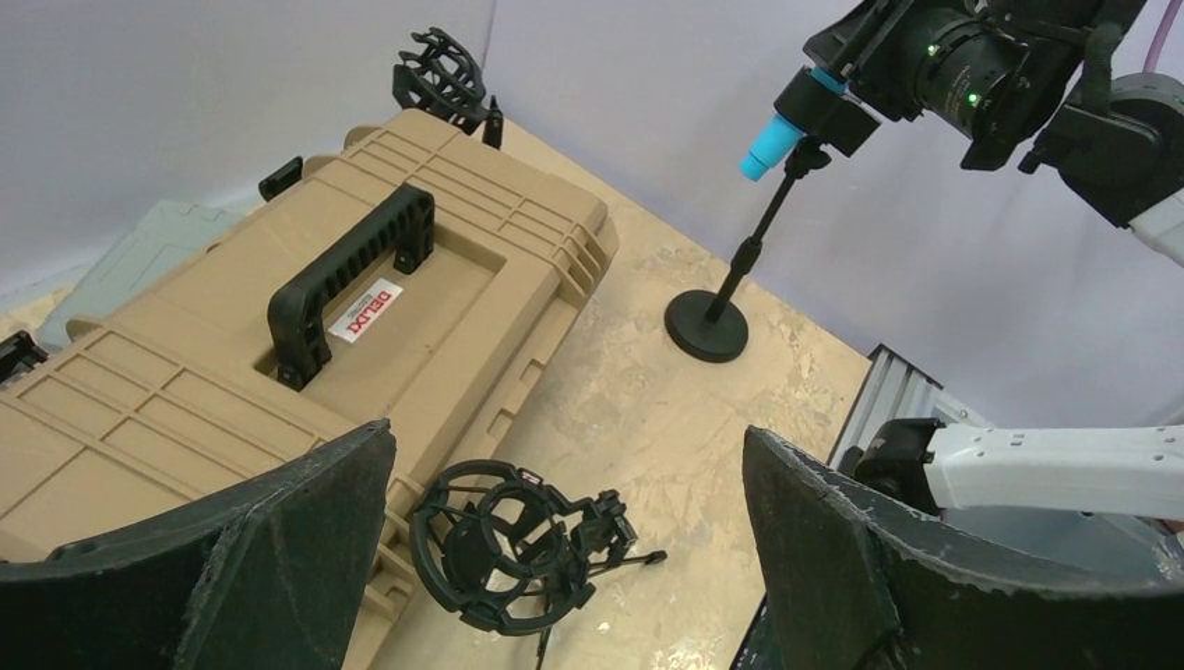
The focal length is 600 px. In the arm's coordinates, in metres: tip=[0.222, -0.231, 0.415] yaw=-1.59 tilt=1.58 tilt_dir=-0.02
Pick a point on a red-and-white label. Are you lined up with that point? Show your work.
Red-and-white label: at (367, 307)
Going straight down, the gripper lands at: (488, 648)
Error right in the image ≈ -0.107 m
Error up in the image ≈ 0.211 m
Image right, in the arm's axes = (cos(yaw), sin(yaw)) = (cos(-1.59), sin(-1.59)) = (-0.019, -1.000)
Image up, in the arm's axes = (-sin(yaw), cos(yaw)) = (1.000, -0.019)
Move = error right · image right + error up · image up = -0.107 · (-0.019, -1.000) + 0.211 · (1.000, -0.019) = (0.213, 0.103) m
Goal = tip + move = (0.222, -0.231) + (0.213, 0.103) = (0.435, -0.128) m
Length of the move = √(0.213² + 0.103²) = 0.237 m
Lined up (within 0.02 m)? 0.237 ≥ 0.02, so no
